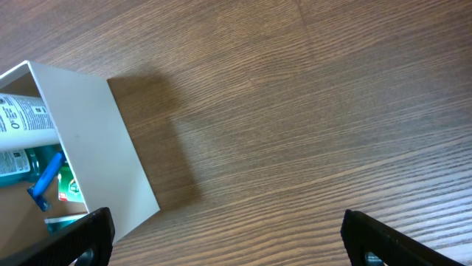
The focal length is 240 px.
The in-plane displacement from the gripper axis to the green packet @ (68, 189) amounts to 8.2 inches to the left and 4.6 inches down.
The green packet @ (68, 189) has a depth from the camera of 11.7 inches.
